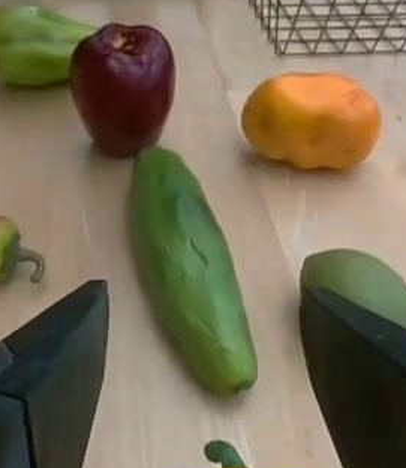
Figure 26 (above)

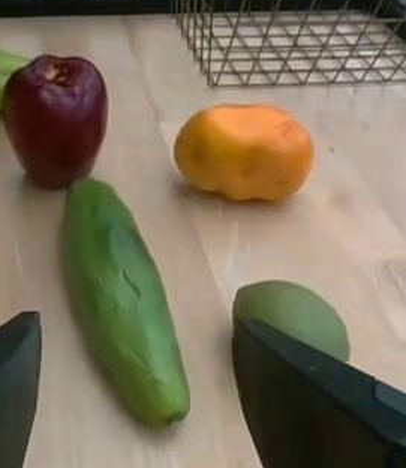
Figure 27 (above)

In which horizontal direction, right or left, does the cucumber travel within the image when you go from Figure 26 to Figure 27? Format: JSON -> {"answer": "left"}
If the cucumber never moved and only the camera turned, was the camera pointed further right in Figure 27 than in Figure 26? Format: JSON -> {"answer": "yes"}
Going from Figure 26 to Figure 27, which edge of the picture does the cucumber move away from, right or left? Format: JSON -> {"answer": "right"}
